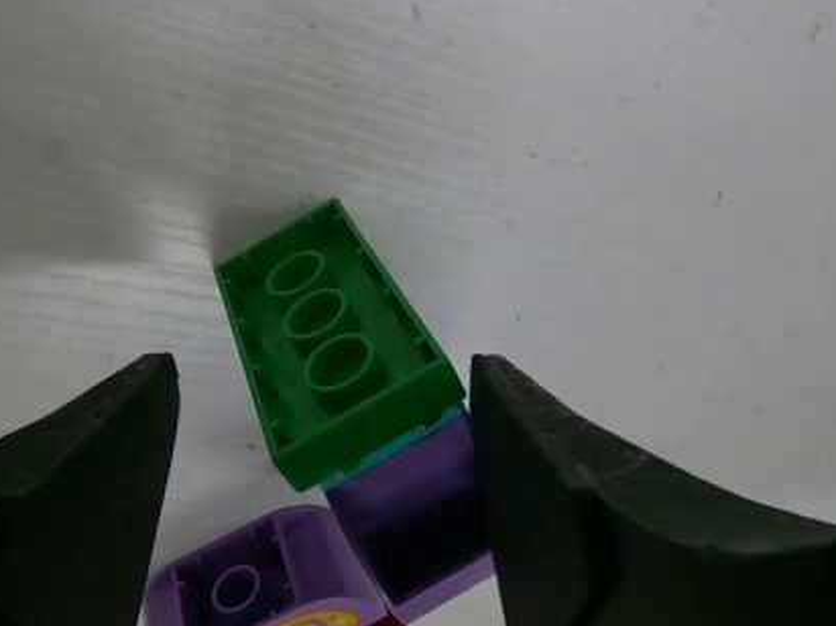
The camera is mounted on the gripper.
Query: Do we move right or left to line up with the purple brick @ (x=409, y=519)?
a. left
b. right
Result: b
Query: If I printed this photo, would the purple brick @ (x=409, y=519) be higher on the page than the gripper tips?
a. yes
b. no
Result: b
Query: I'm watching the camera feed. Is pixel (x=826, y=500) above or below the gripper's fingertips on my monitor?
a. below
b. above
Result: a
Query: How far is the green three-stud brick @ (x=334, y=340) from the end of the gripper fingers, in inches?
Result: 0.5 inches.
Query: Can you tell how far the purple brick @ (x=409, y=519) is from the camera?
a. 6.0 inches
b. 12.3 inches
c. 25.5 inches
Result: a
